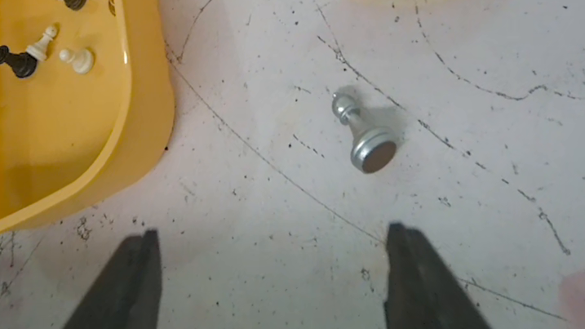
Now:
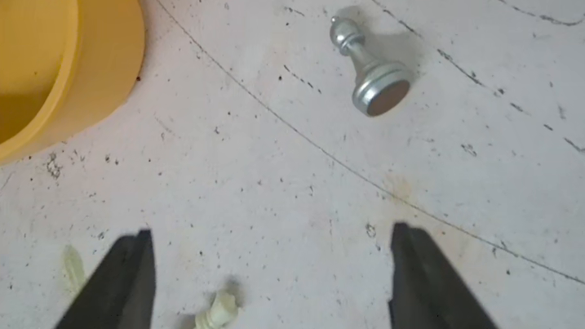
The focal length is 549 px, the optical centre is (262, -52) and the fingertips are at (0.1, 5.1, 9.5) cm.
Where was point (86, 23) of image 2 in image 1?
[137, 91]
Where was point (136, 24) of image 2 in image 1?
[168, 100]
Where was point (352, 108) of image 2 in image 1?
[350, 168]
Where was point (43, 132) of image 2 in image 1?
[87, 188]
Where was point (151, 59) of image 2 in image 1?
[178, 131]
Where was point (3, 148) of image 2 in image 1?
[50, 200]
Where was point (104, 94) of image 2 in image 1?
[138, 160]
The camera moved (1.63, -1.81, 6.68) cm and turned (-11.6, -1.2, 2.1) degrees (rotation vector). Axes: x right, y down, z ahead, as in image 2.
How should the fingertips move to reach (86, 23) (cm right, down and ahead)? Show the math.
Same point in image 1: (137, 91)
Lens distortion: small
Corrected for the turn = (137, 91) rotated by (11.6, 1.2, -2.1) degrees = (156, -20)
Parallax in x = 156 - 86 = 70 px
Pixels from centre = 156 - 262 = -106 px
Depth = (focal length * move right - pixels from centre * move ahead) / parallax = (549 * 1.63 - (-106) * 6.68) / 70 = (894.87 - (-708.08)) / 70 = 1602.95 / 70 = 22.9 cm
Right of the camera: about -7.3 cm
Down from the camera: about 2.9 cm
Offset = (right, down, depth) - fingertips = (-7.3, 2.9, 22.9) - (0.1, 5.1, 9.5) = (-7.4, -2.2, 13.4) cm
Would the fingertips close on that exact spot? no
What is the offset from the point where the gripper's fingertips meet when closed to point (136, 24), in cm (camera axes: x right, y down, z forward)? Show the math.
Same point in image 1: (168, 100)
Lens distortion: small
Corrected for the turn = (168, 100) rotated by (11.6, 1.2, -2.1) degrees = (186, -12)
Parallax in x = 186 - 136 = 50 px
Pixels from centre = 186 - 262 = -76 px
Depth = (focal length * move right - pixels from centre * move ahead) / parallax = (549 * 1.63 - (-76) * 6.68) / 50 = (894.87 - (-507.68)) / 50 = 1402.55 / 50 = 28.1 cm
Right of the camera: about -6.4 cm
Down from the camera: about 3.6 cm
Offset = (right, down, depth) - fingertips = (-6.4, 3.6, 28.1) - (0.1, 5.1, 9.5) = (-6.5, -1.5, 18.6) cm
Would the fingertips close on that exact spot? no
